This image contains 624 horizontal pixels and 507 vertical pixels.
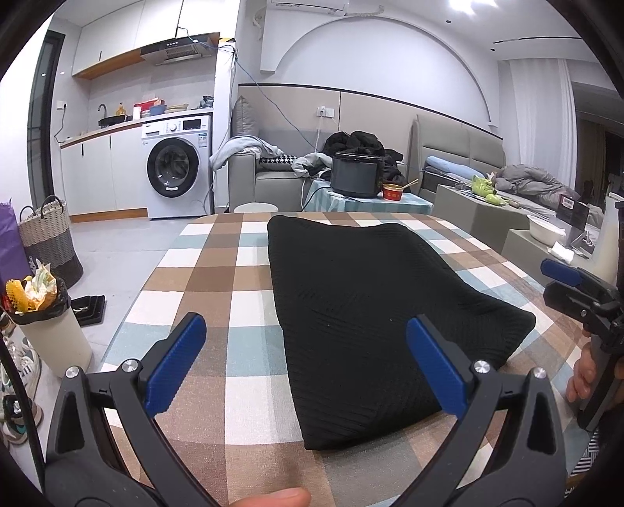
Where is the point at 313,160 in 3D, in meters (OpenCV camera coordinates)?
(0.121, -0.774, 1.990)

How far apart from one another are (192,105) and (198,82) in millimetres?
304

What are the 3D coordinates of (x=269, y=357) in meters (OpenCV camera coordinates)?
(-0.028, 0.102, 0.213)

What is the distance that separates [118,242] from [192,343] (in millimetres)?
2301

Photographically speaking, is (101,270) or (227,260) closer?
(227,260)

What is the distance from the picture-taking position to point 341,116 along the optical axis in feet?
8.859

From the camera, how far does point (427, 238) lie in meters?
0.517

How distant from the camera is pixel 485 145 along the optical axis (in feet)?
9.636

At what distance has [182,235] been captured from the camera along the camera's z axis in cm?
46.4

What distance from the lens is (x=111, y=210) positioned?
2.176 meters

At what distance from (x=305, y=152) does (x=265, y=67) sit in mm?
1225

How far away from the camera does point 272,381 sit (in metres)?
0.188

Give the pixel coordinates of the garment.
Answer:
(374, 312)

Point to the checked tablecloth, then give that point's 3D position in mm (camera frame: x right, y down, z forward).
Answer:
[218,269], at (-122, 30, 354)

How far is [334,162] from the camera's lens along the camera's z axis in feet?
4.240

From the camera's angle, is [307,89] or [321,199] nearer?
[321,199]

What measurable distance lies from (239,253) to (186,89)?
9.344ft

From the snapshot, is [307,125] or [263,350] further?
[307,125]

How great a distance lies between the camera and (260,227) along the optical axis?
51.8 centimetres
